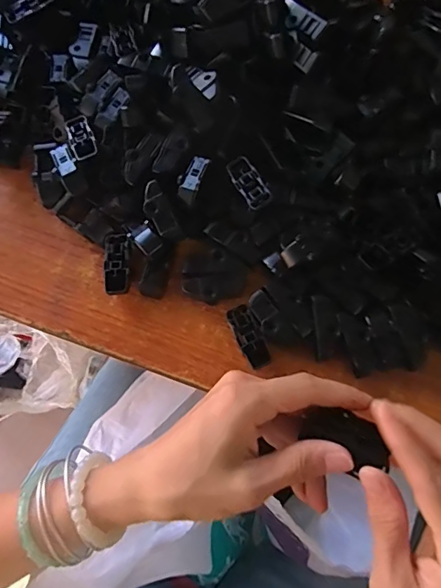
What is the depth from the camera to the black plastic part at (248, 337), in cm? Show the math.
Edges: (236, 306), (262, 367)
True size across the line of sight ~ 4.7 cm
Apparent size = sqrt((262 - 236)**2 + (367 - 306)**2) = 66 px
Focal length ~ 460 px
Depth = focal length * true size / apparent size = 460 * 4.7 / 66 = 32.8 cm
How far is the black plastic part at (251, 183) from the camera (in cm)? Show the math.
Edges: (232, 160), (264, 205)
True size across the line of sight ~ 4.1 cm
Apparent size = sqrt((264 - 232)**2 + (205 - 160)**2) = 55 px
Depth = focal length * true size / apparent size = 460 * 4.1 / 55 = 34.3 cm
